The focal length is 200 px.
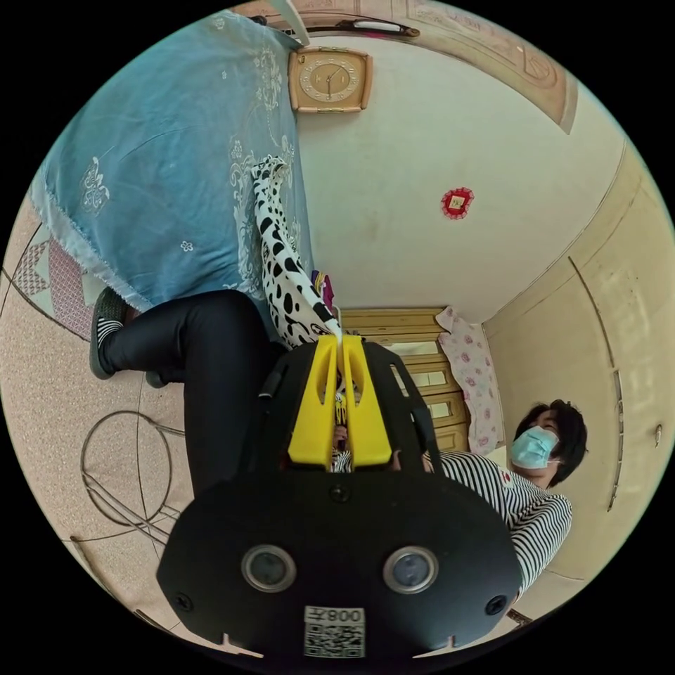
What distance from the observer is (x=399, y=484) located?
0.048 meters

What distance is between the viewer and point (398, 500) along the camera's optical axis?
4.4cm

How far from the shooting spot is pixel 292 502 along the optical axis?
4.4 cm

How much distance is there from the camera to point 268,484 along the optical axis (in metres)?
0.048

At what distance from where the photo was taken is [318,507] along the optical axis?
0.142ft

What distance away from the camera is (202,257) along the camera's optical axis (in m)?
0.268

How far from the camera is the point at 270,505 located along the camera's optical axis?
0.141 feet

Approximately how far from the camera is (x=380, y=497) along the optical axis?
4.6 cm

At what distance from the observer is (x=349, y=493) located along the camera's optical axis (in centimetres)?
4.7

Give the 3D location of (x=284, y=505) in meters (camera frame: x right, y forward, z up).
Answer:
(-0.016, 0.043, -0.046)
